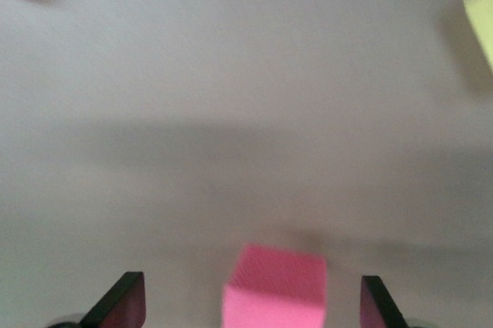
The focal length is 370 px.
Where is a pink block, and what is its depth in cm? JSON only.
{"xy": [273, 322], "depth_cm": 21.1}
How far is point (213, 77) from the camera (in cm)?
24.3
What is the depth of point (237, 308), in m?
0.21
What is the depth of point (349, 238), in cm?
25.9
